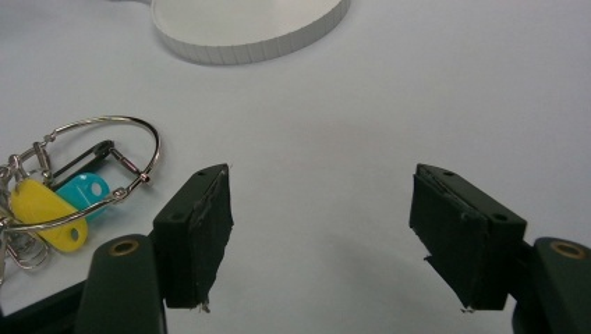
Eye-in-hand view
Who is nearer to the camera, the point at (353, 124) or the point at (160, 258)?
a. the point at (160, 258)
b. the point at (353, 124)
a. the point at (160, 258)
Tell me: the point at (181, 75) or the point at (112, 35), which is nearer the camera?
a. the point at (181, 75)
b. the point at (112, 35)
a. the point at (181, 75)
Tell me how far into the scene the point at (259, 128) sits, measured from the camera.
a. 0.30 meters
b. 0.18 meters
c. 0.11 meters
b. 0.18 meters
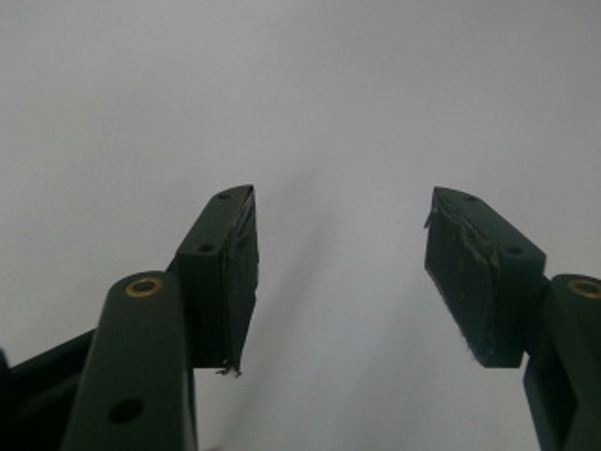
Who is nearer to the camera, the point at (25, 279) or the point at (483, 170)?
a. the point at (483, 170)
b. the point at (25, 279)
b. the point at (25, 279)
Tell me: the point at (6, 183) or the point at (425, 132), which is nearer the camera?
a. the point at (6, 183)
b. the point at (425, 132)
a. the point at (6, 183)
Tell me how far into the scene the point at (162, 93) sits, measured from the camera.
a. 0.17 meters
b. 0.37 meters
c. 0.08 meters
a. 0.17 meters
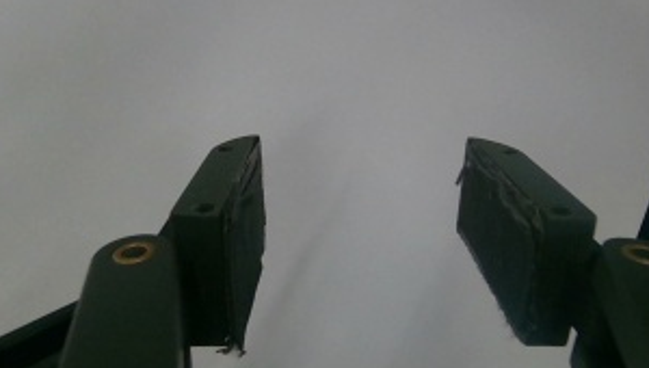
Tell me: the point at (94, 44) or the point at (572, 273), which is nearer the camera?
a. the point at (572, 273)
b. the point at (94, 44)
a. the point at (572, 273)
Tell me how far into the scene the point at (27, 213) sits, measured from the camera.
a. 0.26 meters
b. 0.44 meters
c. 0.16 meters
c. 0.16 meters
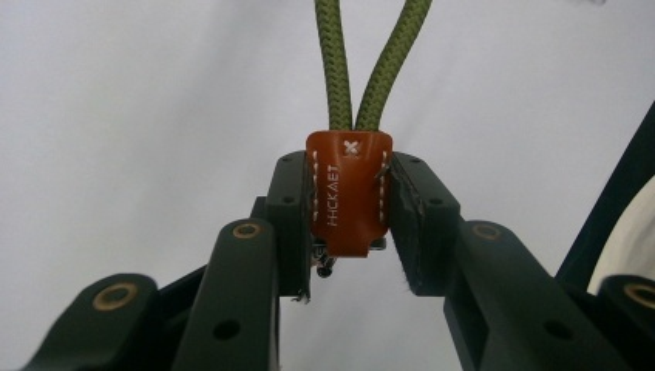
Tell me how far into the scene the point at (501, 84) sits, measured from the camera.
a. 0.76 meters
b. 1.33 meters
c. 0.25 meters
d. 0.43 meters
c. 0.25 meters
